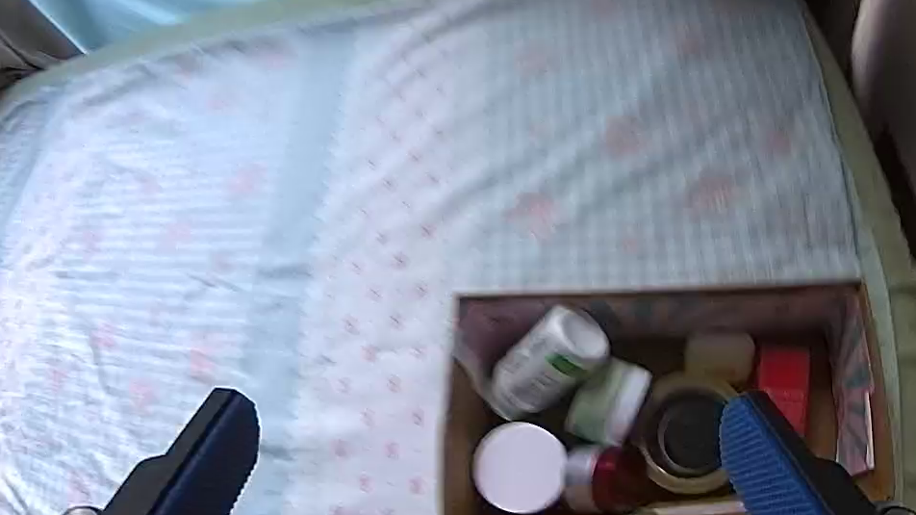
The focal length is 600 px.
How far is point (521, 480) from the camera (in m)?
0.40
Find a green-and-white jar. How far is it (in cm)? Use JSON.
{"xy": [609, 400], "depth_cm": 40.7}
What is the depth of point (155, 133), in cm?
72.8
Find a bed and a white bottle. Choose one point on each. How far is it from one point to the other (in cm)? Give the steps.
Bed: pixel (292, 203), depth: about 62.5 cm
White bottle: pixel (547, 359), depth: about 40.6 cm
Gap across the image: about 28.1 cm
Depth gap = 62.5 - 40.6 = 21.9 cm
Straight-line distance = sqrt(gap across the image^2 + depth gap^2) = sqrt(28.1^2 + 21.9^2) = 35.6 cm
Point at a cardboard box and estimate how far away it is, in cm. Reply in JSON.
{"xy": [874, 396], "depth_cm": 34.0}
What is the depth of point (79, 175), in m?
0.73
